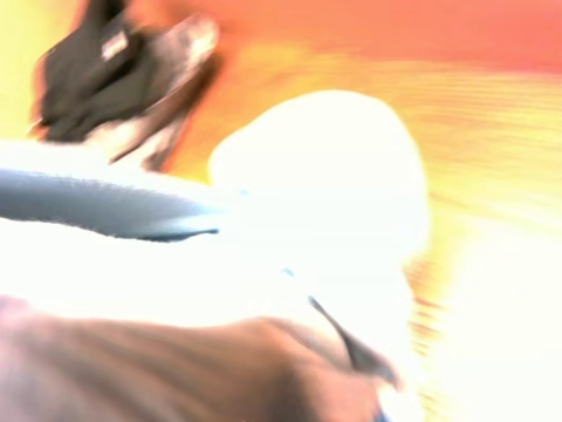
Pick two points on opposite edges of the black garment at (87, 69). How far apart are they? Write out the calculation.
Real span ≈ 16.8 cm
Endpoints: (46, 89), (146, 42)
Apparent span = √((146 - 46)² + (89 - 42)²) = 110 px
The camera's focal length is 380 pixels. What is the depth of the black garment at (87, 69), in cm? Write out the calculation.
Depth = focal length × real span / apparent span = 380 × 16.8 / 110 = 58.0 cm
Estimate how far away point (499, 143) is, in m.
0.37
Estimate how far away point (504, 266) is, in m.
0.33
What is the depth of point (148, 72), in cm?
53.7
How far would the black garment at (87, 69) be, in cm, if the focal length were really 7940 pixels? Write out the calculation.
Depth = focal length × real span / apparent span = 7940 × 16.8 / 110 = 1212.7 cm
